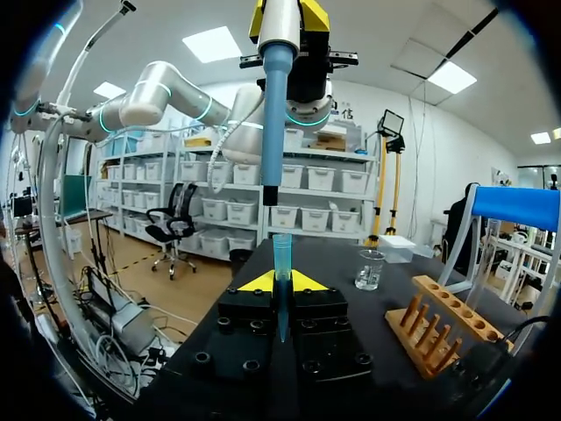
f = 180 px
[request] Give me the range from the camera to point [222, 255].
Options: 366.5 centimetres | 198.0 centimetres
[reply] 198.0 centimetres
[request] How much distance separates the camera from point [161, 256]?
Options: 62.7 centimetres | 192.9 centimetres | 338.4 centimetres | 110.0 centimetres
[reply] 192.9 centimetres
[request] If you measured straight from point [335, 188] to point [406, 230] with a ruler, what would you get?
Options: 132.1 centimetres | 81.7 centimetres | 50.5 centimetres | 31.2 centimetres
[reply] 132.1 centimetres
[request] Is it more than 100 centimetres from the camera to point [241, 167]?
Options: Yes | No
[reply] Yes
